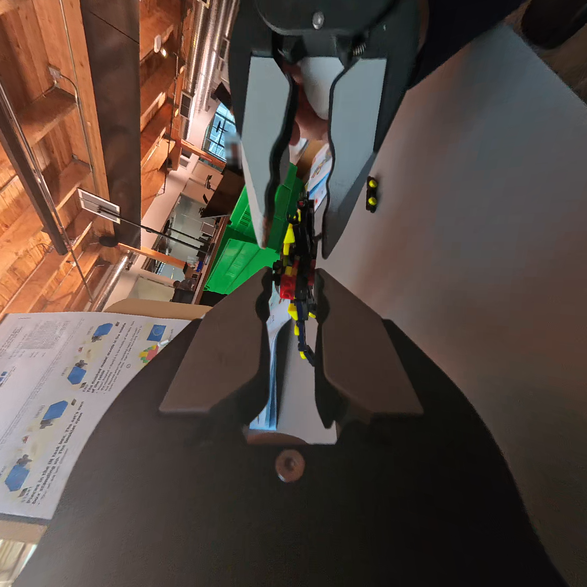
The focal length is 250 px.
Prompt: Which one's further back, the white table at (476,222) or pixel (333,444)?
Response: white table at (476,222)

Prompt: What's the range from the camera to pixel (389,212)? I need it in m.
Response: 0.214

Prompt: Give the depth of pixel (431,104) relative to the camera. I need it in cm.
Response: 21.4

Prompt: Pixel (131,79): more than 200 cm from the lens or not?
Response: Yes

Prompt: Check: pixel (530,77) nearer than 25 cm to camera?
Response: Yes

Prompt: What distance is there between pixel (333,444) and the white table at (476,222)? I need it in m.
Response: 0.147

